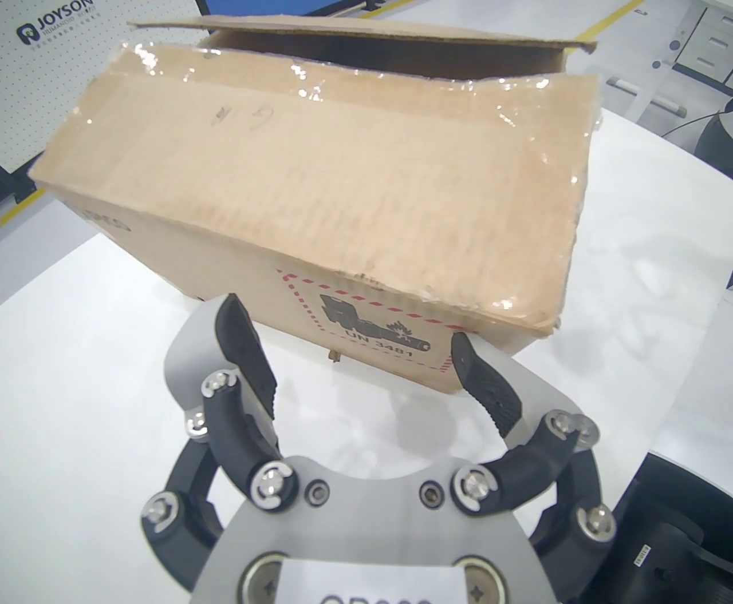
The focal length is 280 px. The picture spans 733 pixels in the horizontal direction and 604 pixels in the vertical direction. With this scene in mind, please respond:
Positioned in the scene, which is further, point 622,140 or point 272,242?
point 622,140

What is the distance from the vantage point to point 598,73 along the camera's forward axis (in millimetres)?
1618

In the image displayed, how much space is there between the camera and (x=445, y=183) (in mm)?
116

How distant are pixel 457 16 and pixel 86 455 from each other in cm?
335.2

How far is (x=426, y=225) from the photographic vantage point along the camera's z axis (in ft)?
0.361

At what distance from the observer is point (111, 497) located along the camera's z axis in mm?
215

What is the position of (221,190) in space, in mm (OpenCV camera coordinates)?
(-71, -52, 124)

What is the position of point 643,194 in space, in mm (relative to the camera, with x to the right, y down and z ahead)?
(344, -138, 322)

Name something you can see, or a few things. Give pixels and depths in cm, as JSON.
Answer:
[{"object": "box", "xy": [319, 189], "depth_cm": 12.0}]

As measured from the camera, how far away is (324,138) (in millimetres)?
128

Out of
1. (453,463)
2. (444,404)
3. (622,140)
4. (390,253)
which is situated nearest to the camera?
(453,463)

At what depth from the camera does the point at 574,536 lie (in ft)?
0.200

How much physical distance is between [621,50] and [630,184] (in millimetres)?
2816

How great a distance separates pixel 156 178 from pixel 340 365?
0.191m

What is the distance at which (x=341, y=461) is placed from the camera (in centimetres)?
22.1

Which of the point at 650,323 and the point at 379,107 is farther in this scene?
the point at 650,323

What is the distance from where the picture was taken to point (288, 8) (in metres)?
1.858

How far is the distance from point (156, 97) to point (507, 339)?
0.220 m
